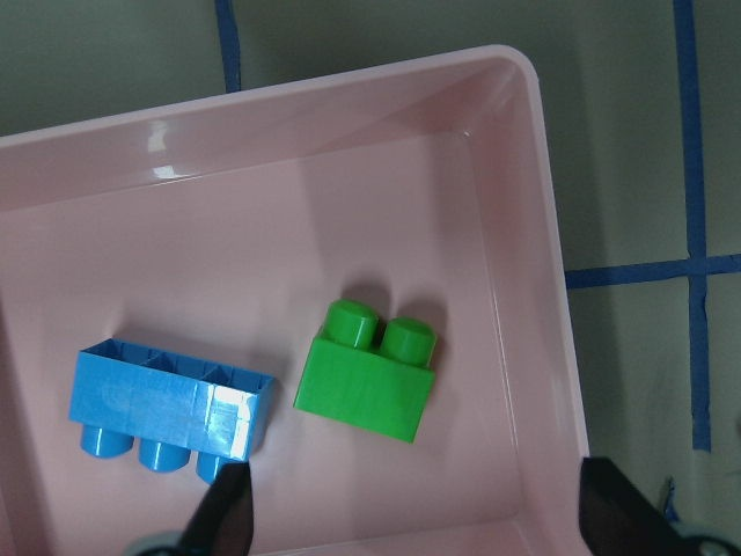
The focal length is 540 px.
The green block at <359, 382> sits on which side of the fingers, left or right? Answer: left
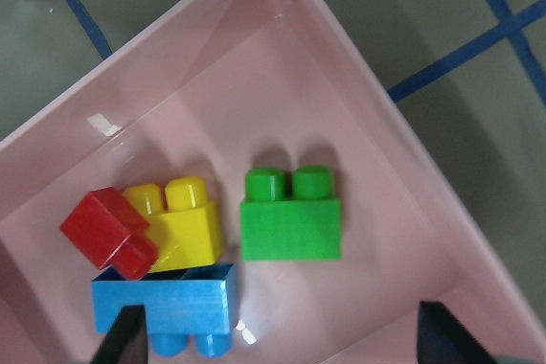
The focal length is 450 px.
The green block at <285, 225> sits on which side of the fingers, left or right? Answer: right
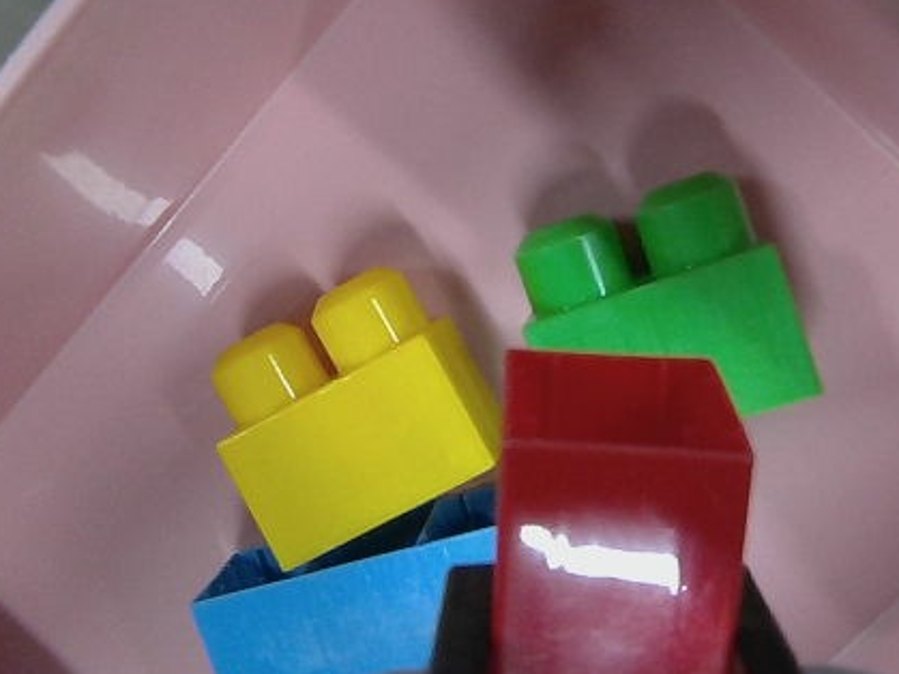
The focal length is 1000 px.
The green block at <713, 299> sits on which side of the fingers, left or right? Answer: right
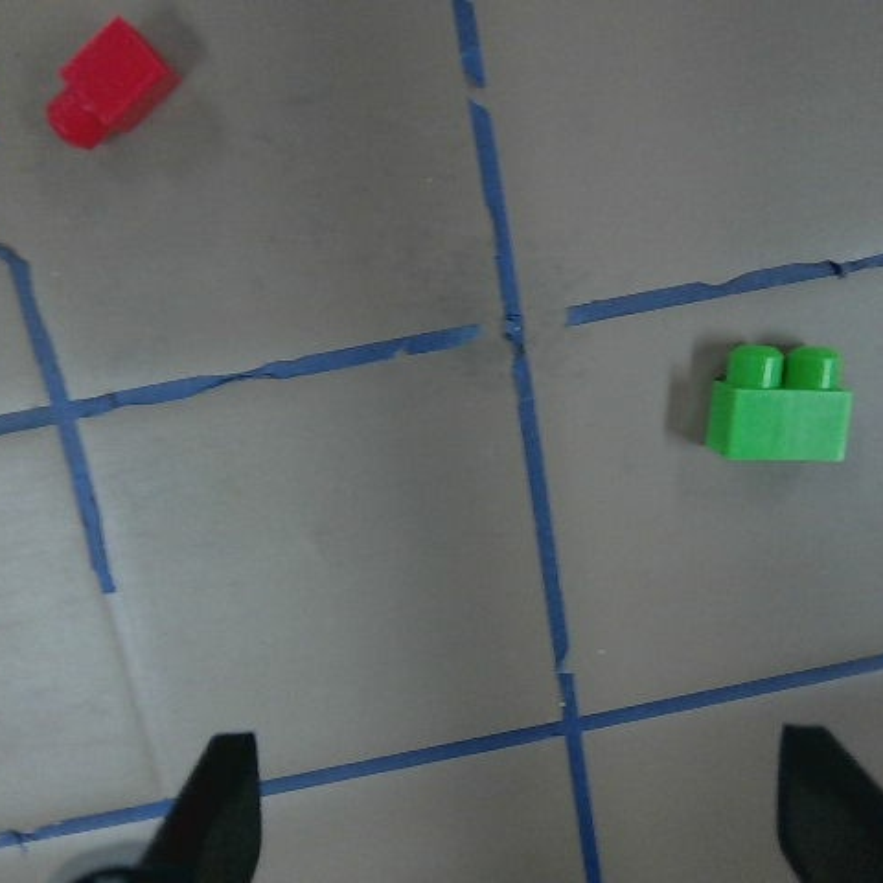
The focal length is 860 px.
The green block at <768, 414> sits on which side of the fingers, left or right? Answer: right
